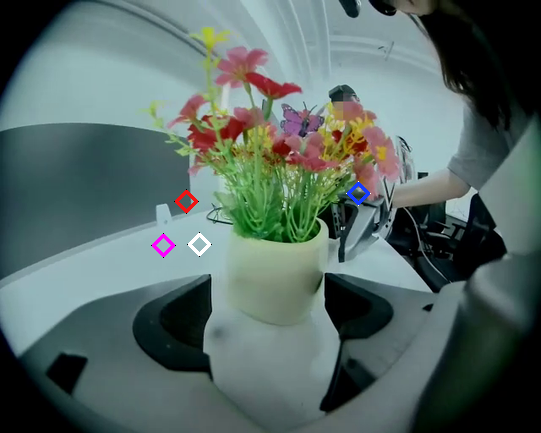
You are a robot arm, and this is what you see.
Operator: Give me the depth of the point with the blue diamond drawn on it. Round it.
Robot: 7 in
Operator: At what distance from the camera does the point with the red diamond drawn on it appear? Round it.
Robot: 14 in
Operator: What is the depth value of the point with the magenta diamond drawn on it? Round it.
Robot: 8 in
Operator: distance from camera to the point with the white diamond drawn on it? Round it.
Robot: 9 in
